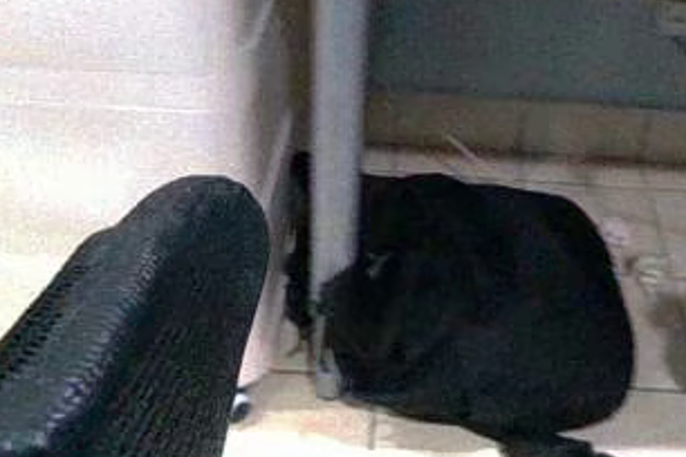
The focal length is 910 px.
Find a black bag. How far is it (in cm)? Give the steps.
Position in the image: (474, 314)
Opposite edges: (507, 456), (611, 260)
Size in pixels = √((611 − 507)² + (456 − 260)²) = 222 px
Actual size ≈ 24.3 cm
Depth = focal length × actual size / size in pixels = 910 × 24.3 / 222 = 99.6 cm
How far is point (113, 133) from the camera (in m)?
0.74
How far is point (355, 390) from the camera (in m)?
0.93
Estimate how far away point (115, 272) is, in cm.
7.4
